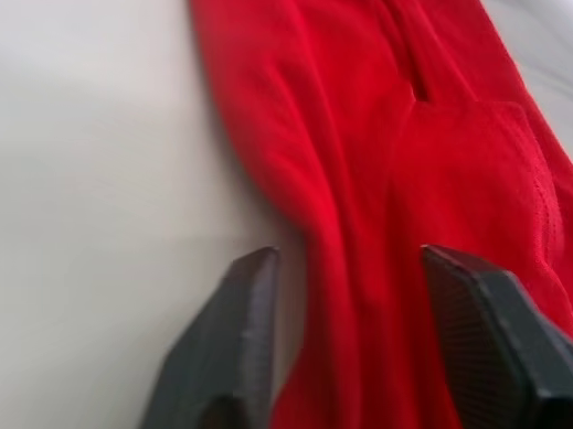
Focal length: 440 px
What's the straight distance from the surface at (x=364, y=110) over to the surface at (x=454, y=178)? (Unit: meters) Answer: 0.036 m
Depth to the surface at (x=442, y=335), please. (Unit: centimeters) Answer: 8.2 cm
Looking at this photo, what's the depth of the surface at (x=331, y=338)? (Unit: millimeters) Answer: 92 mm
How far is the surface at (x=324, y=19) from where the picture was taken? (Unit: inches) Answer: 6.2 in
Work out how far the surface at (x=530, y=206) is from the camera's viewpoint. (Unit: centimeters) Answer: 12.5 cm
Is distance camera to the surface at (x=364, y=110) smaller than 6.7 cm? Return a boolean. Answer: false
